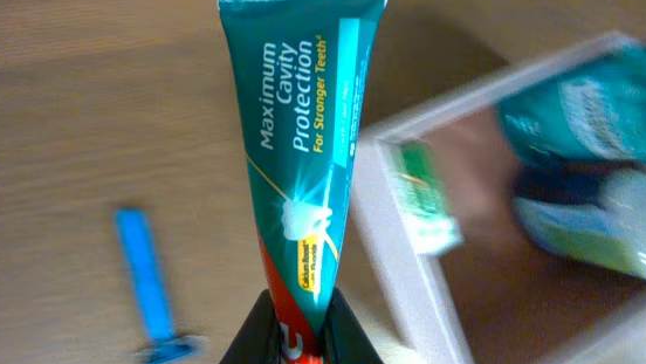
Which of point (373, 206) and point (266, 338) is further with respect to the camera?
point (373, 206)

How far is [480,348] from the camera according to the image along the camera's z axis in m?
0.307

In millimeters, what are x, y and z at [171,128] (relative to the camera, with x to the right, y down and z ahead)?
(-110, -39, 268)

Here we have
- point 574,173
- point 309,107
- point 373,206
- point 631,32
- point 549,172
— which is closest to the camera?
point 309,107

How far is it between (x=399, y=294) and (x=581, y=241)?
143 mm

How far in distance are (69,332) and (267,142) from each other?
10.78 inches

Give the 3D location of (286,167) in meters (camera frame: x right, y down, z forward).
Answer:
(-0.007, -0.003, 0.068)

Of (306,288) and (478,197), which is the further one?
(478,197)

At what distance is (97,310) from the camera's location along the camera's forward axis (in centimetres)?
26.0

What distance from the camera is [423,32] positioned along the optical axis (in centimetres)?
32.1

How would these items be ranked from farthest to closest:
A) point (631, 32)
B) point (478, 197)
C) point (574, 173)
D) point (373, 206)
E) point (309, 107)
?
point (631, 32), point (478, 197), point (574, 173), point (373, 206), point (309, 107)

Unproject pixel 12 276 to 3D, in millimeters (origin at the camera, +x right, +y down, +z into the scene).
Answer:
(-208, 64, 243)

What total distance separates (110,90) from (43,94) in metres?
0.042

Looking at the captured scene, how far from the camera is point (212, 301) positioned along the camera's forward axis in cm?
28.3

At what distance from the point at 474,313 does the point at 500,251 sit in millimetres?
61

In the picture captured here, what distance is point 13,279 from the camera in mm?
244

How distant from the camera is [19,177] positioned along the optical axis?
242 mm

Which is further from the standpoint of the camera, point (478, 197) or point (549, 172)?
point (478, 197)

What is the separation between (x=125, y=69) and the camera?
0.257 m

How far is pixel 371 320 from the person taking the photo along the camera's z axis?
32.1 centimetres

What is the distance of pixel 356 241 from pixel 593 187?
0.573 ft

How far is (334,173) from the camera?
6.9 centimetres

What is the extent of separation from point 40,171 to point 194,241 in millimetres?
113
